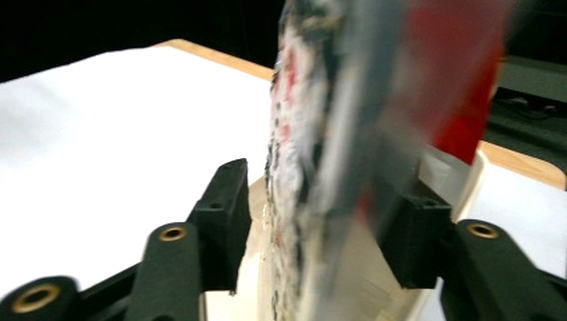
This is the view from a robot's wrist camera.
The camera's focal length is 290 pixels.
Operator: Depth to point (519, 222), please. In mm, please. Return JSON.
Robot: {"answer_mm": 278}
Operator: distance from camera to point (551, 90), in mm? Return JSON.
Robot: {"answer_mm": 1275}
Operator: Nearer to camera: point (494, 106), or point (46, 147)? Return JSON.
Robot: {"answer": "point (46, 147)"}
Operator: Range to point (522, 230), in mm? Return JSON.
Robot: {"answer_mm": 271}
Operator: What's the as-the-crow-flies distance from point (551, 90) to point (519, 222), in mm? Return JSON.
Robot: {"answer_mm": 1430}
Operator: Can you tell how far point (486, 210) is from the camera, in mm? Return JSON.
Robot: {"answer_mm": 290}
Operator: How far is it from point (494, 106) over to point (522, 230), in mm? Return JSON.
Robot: {"answer_mm": 1817}
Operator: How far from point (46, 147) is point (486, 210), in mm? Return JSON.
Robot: {"answer_mm": 509}
